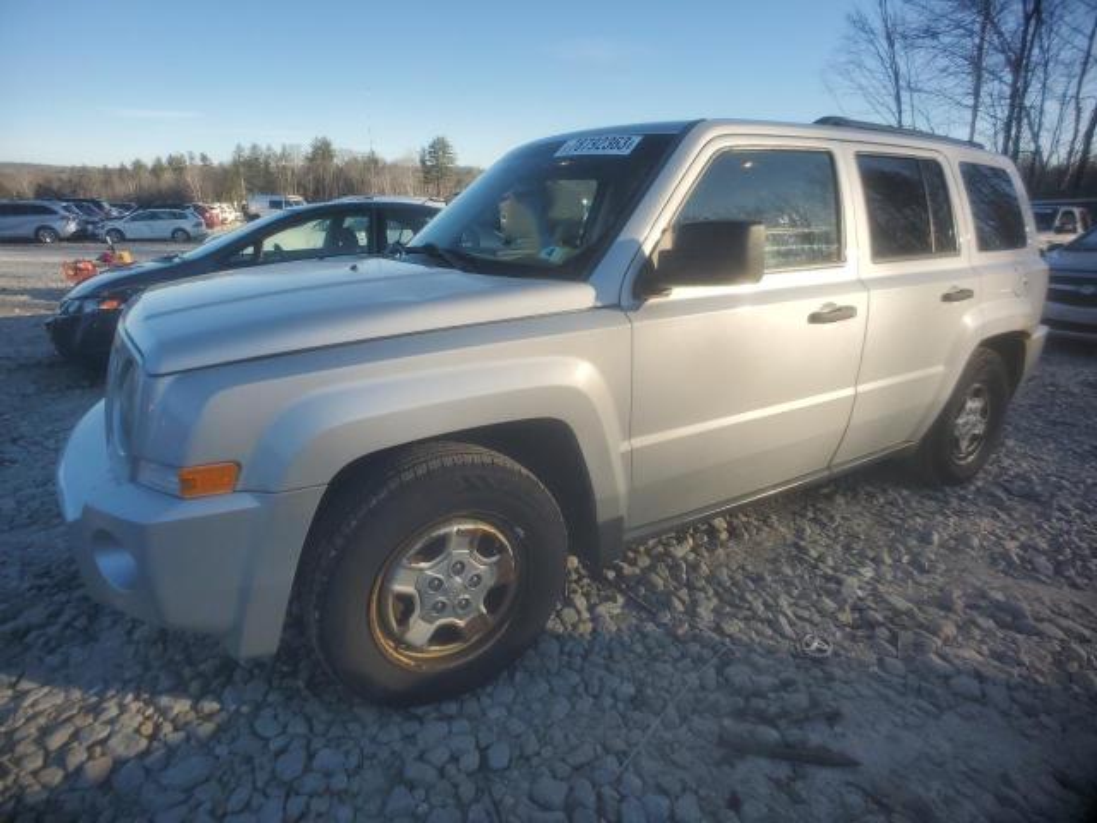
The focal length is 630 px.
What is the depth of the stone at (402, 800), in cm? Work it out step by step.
Opposite edges: (400, 784), (400, 819)
Real span ≈ 10.1 cm
Span in pixels = 819 - 784 = 35 px
Depth = focal length * real span / span in pixels = 630 * 10.1 / 35 = 181.8 cm
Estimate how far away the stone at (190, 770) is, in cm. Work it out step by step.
Opposite edges: (165, 785), (212, 758)
Real span ≈ 16.2 cm
Span in pixels = sqrt((212 - 165)^2 + (785 - 758)^2) = 54 px
Depth = focal length * real span / span in pixels = 630 * 16.2 / 54 = 189.0 cm
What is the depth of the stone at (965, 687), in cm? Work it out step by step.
Opposite edges: (949, 681), (983, 695)
Real span ≈ 13.3 cm
Span in pixels = sqrt((983 - 949)^2 + (695 - 681)^2) = 37 px
Depth = focal length * real span / span in pixels = 630 * 13.3 / 37 = 226.5 cm
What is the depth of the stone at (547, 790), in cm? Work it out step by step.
Opposite edges: (525, 782), (566, 783)
Real span ≈ 12.3 cm
Span in pixels = sqrt((566 - 525)^2 + (783 - 782)^2) = 41 px
Depth = focal length * real span / span in pixels = 630 * 12.3 / 41 = 189.0 cm
